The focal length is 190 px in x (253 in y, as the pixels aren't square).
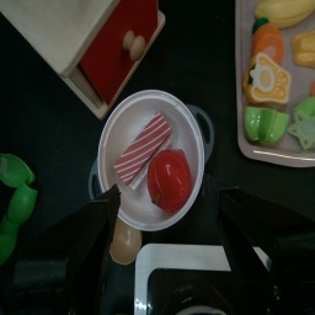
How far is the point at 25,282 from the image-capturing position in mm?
68

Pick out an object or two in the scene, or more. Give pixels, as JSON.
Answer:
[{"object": "uncovered pot", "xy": [154, 161]}]

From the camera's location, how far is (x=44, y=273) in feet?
0.224
